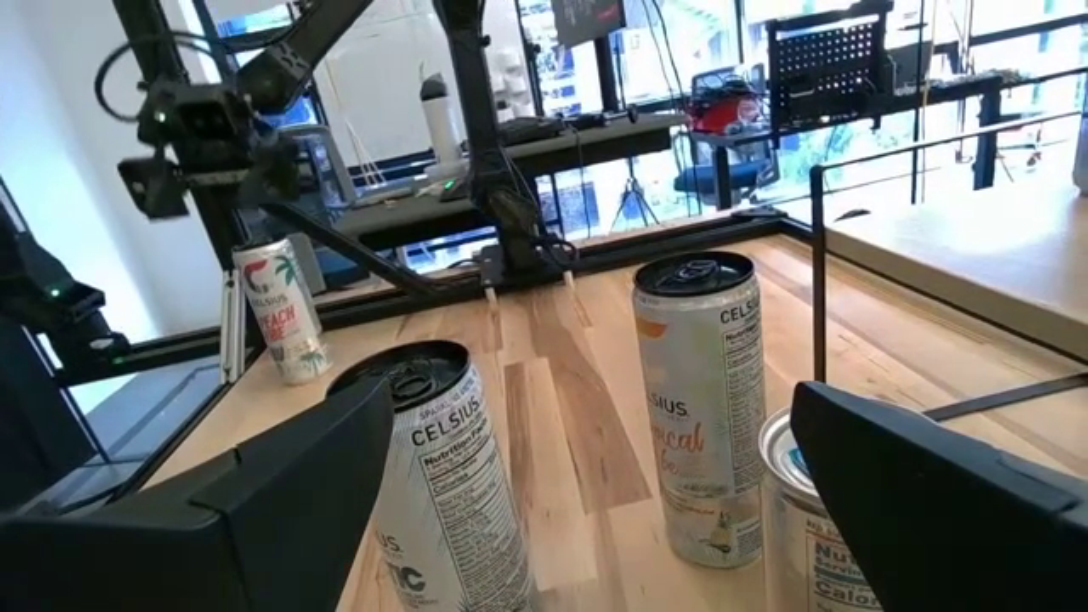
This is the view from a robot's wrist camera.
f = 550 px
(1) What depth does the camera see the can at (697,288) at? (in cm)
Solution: 23.4 cm.
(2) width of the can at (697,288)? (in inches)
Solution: 2.1 in.
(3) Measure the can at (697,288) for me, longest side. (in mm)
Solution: 161 mm.
